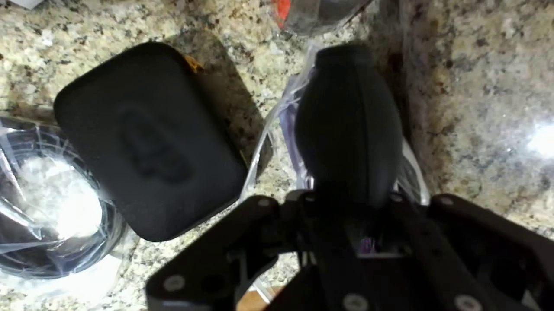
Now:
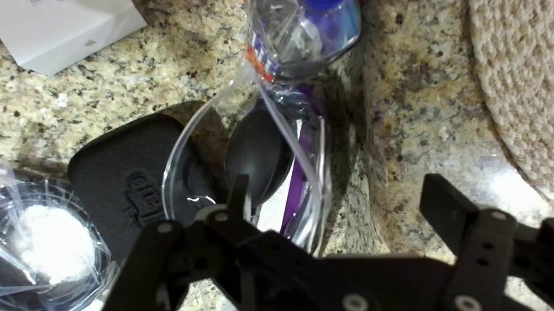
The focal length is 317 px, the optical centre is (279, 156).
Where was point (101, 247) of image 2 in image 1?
[104, 198]
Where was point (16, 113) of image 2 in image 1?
[0, 56]
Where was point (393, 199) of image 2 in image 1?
[441, 118]
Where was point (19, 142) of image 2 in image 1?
[7, 88]
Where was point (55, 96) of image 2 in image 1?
[38, 33]
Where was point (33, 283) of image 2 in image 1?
[39, 239]
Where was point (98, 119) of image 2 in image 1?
[89, 58]
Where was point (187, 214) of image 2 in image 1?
[193, 156]
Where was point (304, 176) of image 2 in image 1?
hidden
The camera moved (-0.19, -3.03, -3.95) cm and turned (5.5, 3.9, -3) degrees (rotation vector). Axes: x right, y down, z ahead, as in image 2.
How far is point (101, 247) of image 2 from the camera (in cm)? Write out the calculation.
In image 1: (104, 198)
Lens distortion: small
Without the rotation = (104, 198) rotated by (-5.5, -3.9, 3) degrees = (69, 221)
Parallax in x = 69 − 101 = -32 px
Pixels from centre = 69 − 279 = -210 px
Depth = (focal length × move right − pixels from centre × move ahead) / parallax = (317 × (-0.19) − (-210) × (-3.95)) / (-32) = (-60.23 − 829.5) / (-32) = -889.73 / (-32) = 27.8 cm
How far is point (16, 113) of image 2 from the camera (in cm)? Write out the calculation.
In image 1: (0, 56)
Lens distortion: small
Without the rotation = (0, 56) rotated by (-5.5, -3.9, 3) degrees = (-27, 68)
Parallax in y = 68 − 113 = -45 px
Pixels from centre = 68 − 156 = -88 px
Depth = (focal length × move down − pixels from centre × move ahead) / parallax = (317 × (-3.03) − (-88) × (-3.95)) / (-45) = (-960.51 − 347.6) / (-45) = -1308.11 / (-45) = 29.1 cm
